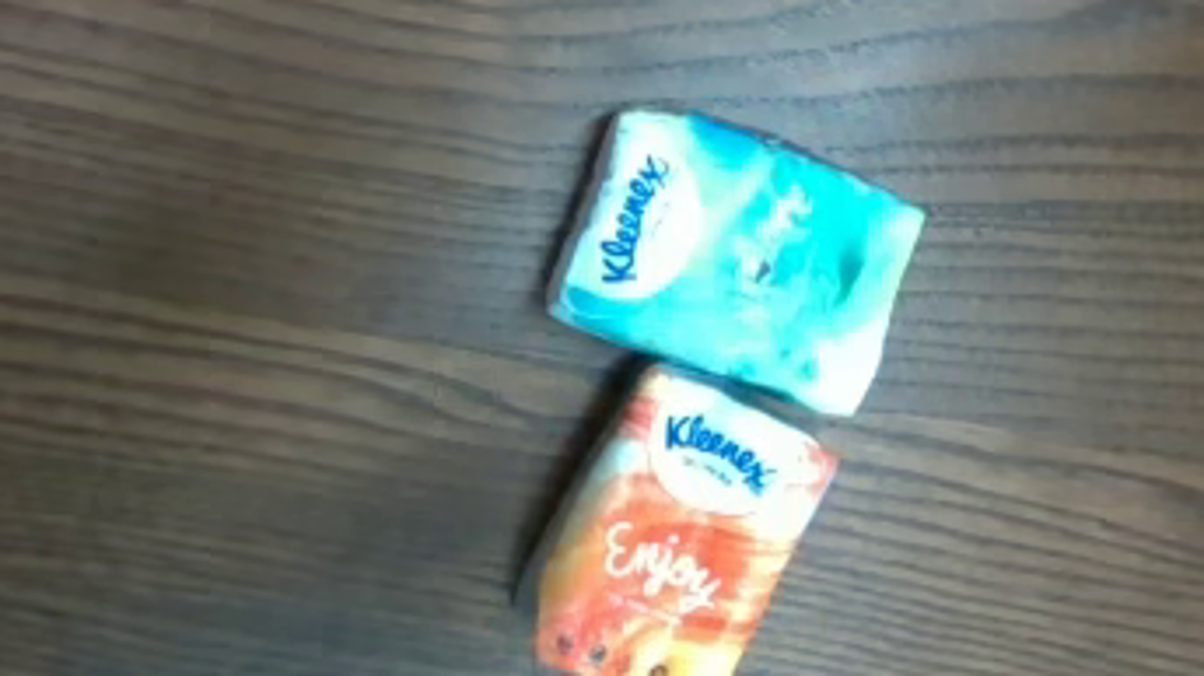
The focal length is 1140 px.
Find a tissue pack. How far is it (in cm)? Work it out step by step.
Pixel: (740, 250)
Edge pixels: (583, 202), (892, 307)
Size in pixels = √((892 - 583)² + (307 - 202)²) = 326 px
Physical size ≈ 7.5 cm
Distance from the camera = focal length × physical size / size in pixels = 1140 × 7.5 / 326 = 26.2 cm
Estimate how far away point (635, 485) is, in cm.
26.1
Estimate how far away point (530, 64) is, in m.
0.274
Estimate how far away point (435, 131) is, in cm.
27.3
